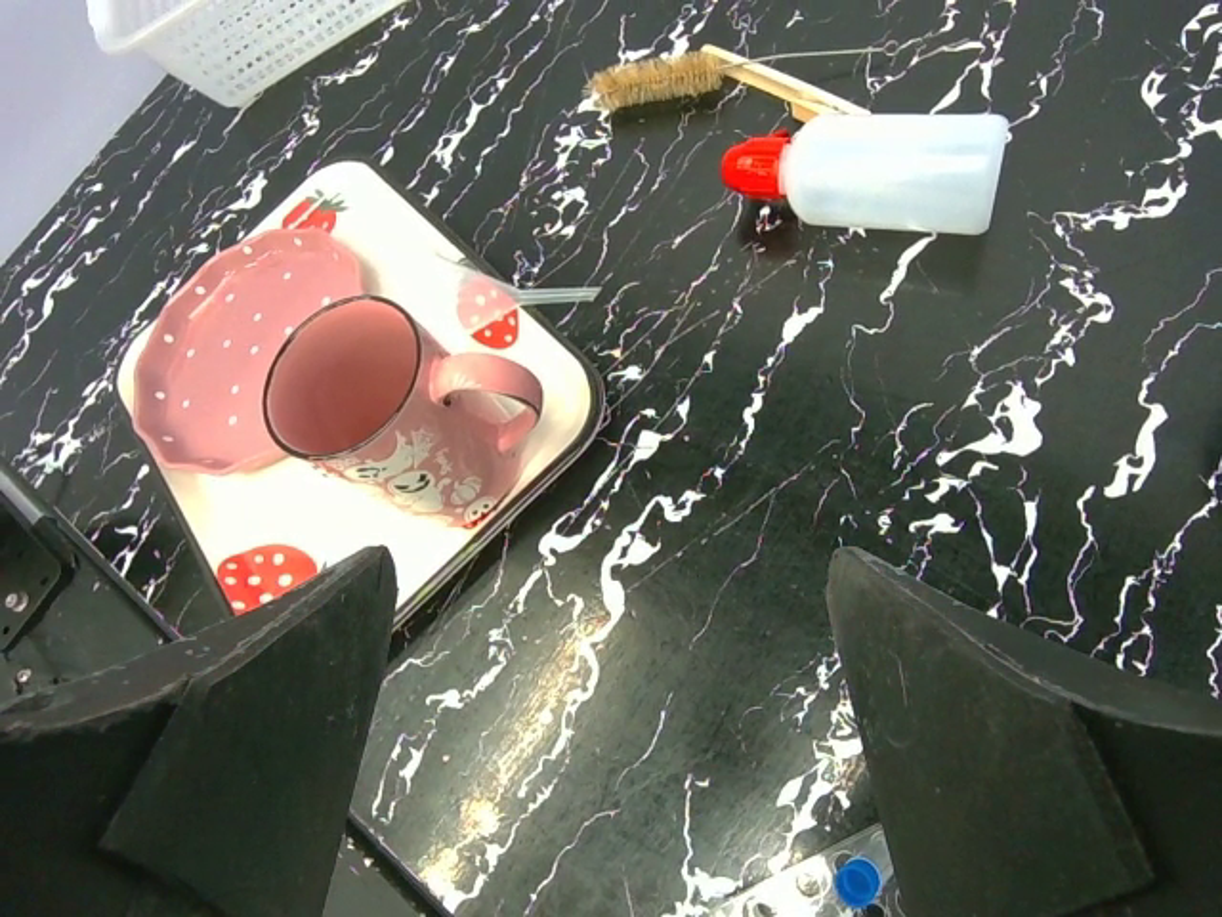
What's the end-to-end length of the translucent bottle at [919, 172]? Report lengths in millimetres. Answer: 146 millimetres
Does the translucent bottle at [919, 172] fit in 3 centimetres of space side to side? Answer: no
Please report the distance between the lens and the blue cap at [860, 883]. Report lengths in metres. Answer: 0.243 metres
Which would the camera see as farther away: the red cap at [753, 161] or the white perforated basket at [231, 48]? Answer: the white perforated basket
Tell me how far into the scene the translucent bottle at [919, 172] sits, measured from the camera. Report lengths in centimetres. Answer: 38.0 centimetres
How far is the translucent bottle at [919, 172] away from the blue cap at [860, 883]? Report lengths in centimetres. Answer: 32.6 centimetres
